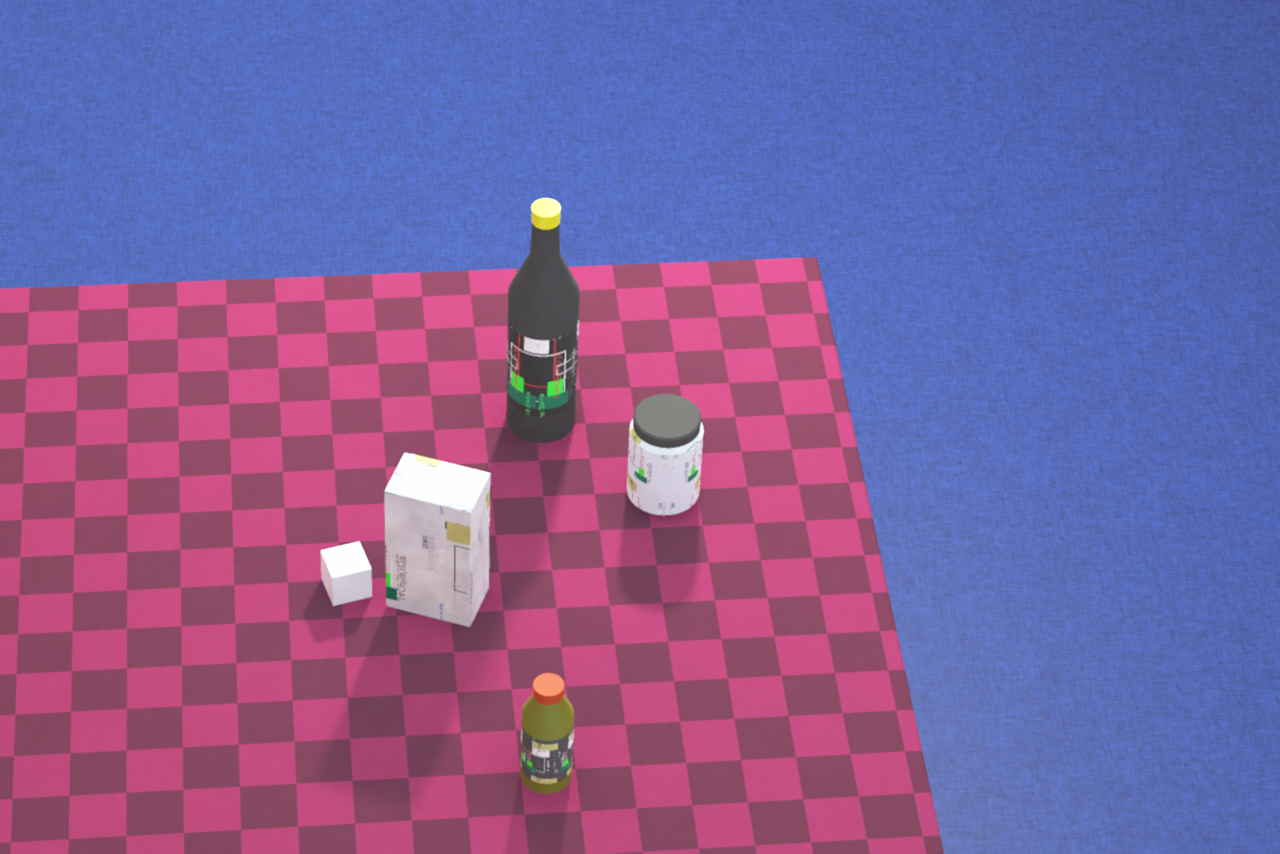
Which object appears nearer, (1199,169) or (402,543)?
(402,543)

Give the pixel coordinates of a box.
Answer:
[437,539]

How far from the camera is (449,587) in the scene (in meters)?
3.607

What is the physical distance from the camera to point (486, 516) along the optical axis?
3.594m

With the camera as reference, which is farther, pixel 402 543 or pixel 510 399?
pixel 510 399

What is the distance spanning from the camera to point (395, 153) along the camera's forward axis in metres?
5.355

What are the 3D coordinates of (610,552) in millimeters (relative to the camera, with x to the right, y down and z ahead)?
(-31, 132, 3725)

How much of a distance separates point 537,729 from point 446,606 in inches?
10.09

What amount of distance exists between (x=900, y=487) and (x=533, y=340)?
1.234m

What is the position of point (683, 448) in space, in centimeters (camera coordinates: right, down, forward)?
(4.6, 2.3, 370.3)

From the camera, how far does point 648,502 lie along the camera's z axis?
3.752 metres

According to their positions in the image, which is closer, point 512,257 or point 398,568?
point 398,568

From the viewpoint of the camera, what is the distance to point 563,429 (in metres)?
3.842

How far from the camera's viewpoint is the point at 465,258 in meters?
5.184

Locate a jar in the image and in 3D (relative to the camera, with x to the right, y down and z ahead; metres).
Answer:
(665, 454), at (0.027, 0.029, 3.699)

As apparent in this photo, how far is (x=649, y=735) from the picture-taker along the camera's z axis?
3540mm

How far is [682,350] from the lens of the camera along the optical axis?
3.961m

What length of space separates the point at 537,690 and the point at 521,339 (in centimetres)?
49.1

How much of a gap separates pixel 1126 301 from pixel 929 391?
365mm
